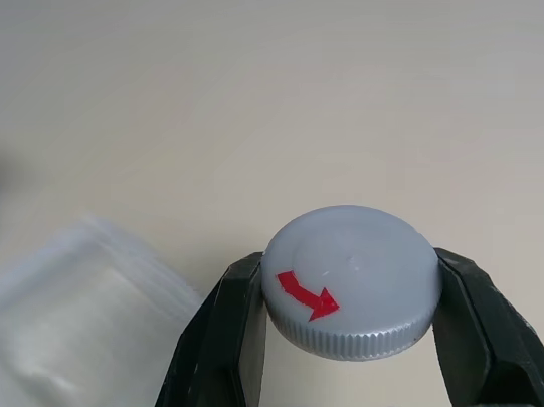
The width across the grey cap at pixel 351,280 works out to fifty millimetres.
